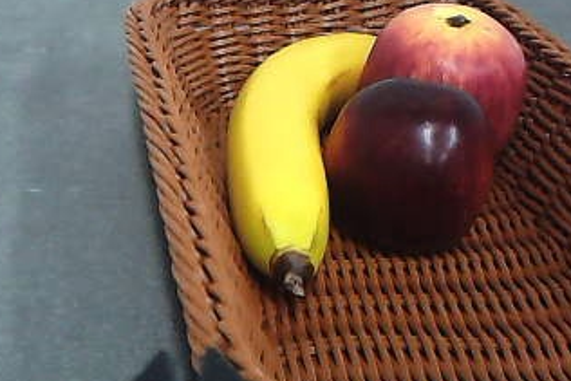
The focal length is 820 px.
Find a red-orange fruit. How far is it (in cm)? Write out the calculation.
Position in the image: (447, 51)
Opposite edges: (381, 29), (521, 100)
Size in pixels = √((521 − 381)² + (100 − 29)²) = 157 px
True size ≈ 6.8 cm
Depth = focal length × true size / size in pixels = 820 × 6.8 / 157 = 35.5 cm
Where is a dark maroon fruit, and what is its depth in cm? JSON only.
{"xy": [409, 165], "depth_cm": 30.7}
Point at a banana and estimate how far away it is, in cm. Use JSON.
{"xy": [282, 150], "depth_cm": 32.7}
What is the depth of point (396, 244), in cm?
33.0
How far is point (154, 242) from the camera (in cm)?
35.5
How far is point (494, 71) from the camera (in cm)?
34.7
